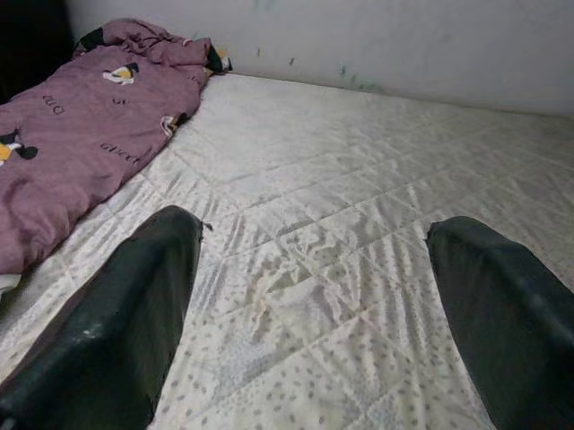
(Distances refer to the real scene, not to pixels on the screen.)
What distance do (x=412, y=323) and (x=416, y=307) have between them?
1.22 inches

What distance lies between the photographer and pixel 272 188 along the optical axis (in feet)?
2.392

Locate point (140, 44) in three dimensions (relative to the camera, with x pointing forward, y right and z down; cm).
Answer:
(119.4, -48.0, -54.2)

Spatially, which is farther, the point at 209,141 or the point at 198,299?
the point at 209,141

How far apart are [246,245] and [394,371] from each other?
28.2cm

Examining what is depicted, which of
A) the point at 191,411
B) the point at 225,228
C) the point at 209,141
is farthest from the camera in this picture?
the point at 209,141

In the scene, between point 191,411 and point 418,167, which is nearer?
point 191,411

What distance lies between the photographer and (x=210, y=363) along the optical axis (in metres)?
0.421

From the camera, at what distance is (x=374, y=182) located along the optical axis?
31.00 inches

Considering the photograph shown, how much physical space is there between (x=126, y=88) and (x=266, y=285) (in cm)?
75.5

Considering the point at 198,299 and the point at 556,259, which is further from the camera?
the point at 556,259

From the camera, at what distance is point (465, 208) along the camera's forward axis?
2.447ft

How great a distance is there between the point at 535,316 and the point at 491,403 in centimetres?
2.6

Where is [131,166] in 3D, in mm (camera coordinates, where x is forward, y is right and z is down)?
(733, -312, -88)

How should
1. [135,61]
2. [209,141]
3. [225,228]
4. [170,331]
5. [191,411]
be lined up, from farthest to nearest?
[135,61] > [209,141] > [225,228] > [191,411] > [170,331]

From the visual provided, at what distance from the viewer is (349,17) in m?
1.180

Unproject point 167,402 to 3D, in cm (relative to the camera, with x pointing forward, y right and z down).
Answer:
(38.3, -12.6, 20.3)

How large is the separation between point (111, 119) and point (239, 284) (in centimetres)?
57.7

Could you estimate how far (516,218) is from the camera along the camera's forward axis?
737 millimetres

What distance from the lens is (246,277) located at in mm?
533

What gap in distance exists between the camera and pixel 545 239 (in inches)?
27.08

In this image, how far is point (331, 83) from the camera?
1299mm

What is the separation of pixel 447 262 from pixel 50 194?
67.0 cm
